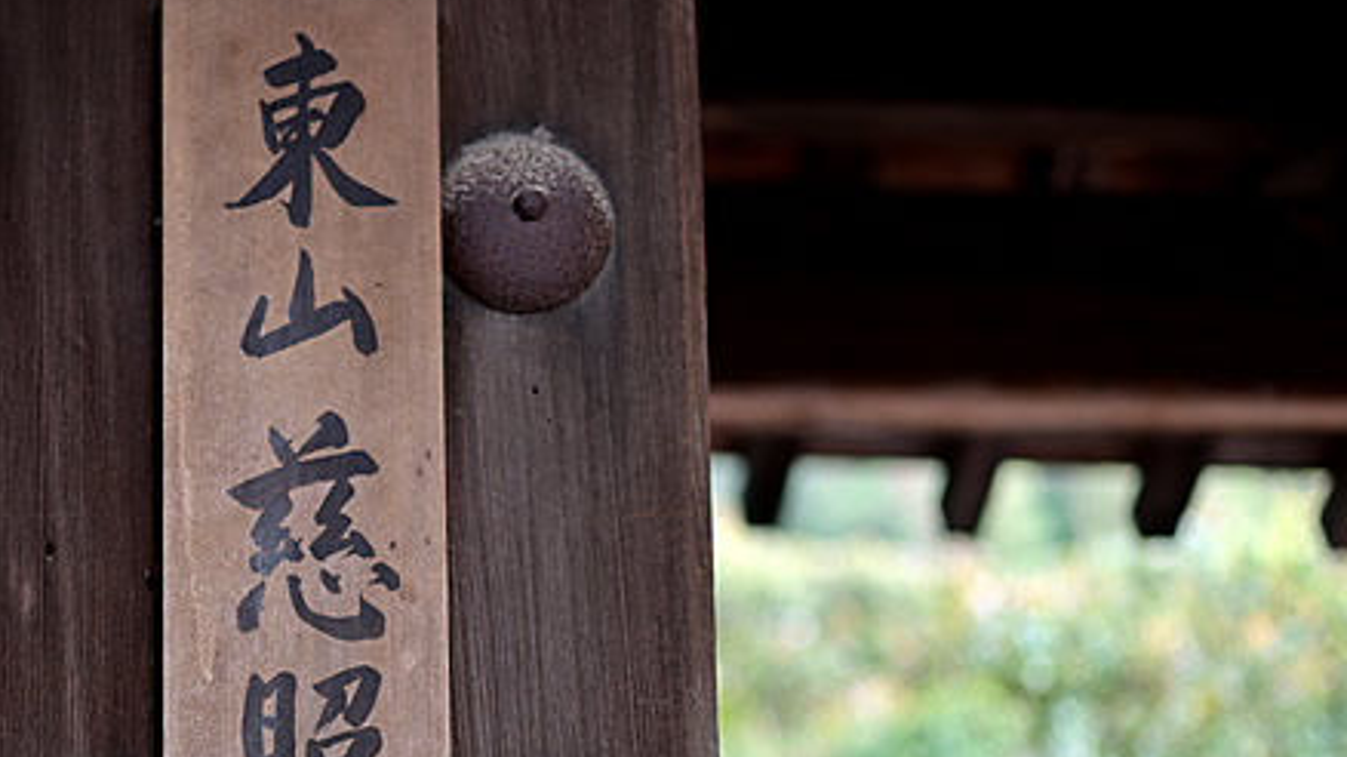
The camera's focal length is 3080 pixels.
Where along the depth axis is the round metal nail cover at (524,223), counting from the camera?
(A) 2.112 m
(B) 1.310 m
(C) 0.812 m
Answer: B
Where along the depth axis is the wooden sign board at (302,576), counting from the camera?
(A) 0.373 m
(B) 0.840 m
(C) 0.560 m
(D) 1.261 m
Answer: D
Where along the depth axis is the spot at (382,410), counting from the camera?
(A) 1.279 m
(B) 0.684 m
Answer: A
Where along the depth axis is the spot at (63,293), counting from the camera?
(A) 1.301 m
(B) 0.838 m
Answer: A
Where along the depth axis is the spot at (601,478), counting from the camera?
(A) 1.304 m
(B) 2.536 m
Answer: A
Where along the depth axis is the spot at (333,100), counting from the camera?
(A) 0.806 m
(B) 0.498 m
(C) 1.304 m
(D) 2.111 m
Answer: C
